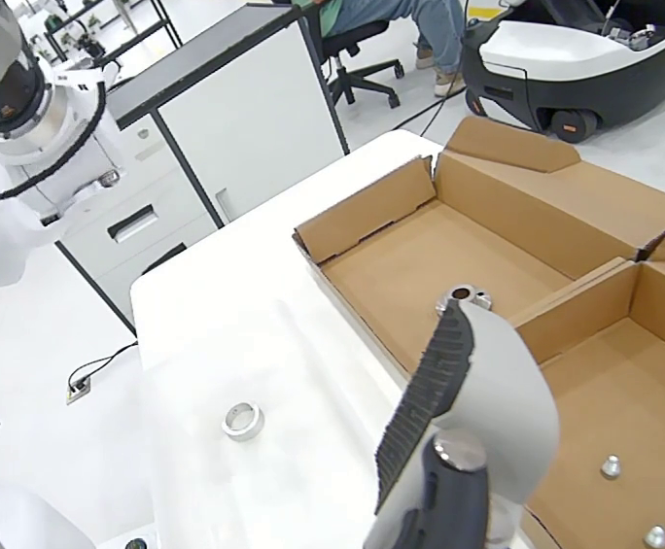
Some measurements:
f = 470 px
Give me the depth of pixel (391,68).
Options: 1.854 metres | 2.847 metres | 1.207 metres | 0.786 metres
2.847 metres
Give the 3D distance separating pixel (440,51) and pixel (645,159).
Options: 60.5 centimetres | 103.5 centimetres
103.5 centimetres
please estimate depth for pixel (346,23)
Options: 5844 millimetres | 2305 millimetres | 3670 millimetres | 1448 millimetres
2305 millimetres
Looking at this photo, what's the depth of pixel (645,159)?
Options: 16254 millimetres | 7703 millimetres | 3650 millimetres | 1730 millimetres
1730 millimetres
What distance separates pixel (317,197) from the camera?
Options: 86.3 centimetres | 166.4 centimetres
86.3 centimetres
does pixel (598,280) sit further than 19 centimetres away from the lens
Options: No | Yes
Yes
